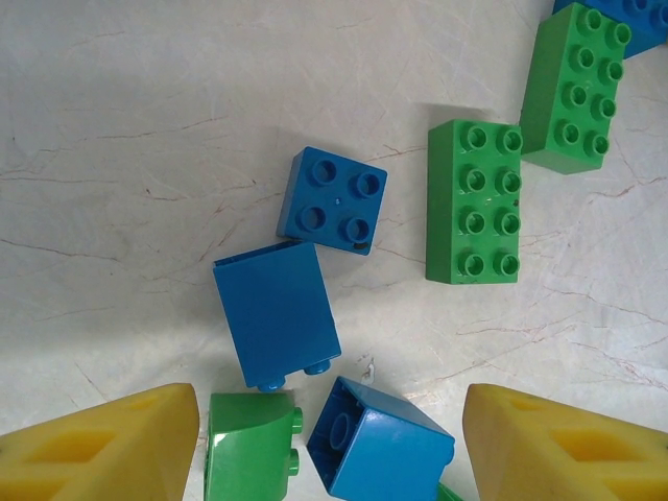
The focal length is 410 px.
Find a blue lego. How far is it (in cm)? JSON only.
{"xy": [272, 291], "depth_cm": 12.5}
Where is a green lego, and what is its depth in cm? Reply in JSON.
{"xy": [576, 72], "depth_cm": 17.1}
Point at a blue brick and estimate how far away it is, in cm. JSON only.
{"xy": [330, 209], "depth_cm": 14.2}
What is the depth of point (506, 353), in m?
0.189
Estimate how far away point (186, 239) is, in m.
0.148
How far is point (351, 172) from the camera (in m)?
0.144
